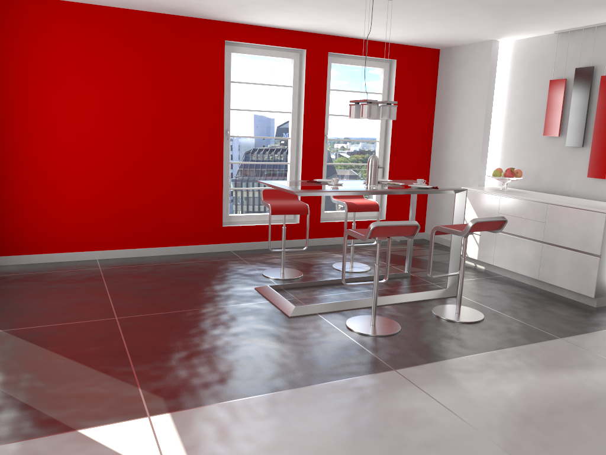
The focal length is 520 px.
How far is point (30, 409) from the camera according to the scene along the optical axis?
268 centimetres

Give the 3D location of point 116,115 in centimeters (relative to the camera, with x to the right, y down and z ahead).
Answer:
(-195, -117, 549)

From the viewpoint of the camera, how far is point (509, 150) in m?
6.33

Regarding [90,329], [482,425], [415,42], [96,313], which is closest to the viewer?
[482,425]

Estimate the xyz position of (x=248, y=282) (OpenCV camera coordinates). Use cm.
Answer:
(-53, 53, 505)

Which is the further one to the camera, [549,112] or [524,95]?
[524,95]

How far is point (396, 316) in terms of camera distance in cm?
426

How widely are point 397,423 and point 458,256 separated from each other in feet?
7.97

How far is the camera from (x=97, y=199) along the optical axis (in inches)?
219

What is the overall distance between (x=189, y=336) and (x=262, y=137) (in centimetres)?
325

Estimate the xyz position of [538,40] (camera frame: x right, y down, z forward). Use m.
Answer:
(2.64, -2.09, 5.88)

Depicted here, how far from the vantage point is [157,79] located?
5.60 meters

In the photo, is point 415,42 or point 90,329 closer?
point 90,329

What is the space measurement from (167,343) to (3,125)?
3.05 meters

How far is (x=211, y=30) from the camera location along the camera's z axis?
5743mm

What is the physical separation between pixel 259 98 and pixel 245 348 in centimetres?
359

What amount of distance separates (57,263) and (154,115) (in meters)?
1.85

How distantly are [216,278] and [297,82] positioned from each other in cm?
270

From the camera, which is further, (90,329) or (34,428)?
(90,329)

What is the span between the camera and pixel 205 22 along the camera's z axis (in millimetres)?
5702

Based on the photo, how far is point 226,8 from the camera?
5161 mm

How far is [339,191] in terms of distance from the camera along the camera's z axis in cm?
413

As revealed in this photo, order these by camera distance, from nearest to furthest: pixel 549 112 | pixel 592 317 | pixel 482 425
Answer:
1. pixel 482 425
2. pixel 592 317
3. pixel 549 112
